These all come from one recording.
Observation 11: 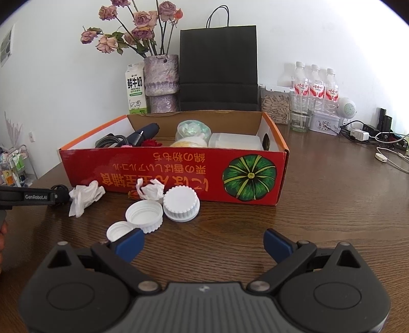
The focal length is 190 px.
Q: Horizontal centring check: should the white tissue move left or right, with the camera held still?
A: right
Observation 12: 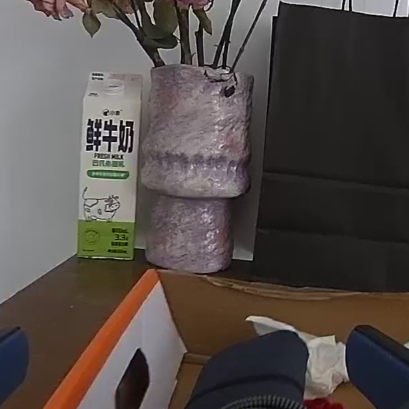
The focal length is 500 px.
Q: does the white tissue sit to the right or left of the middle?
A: right
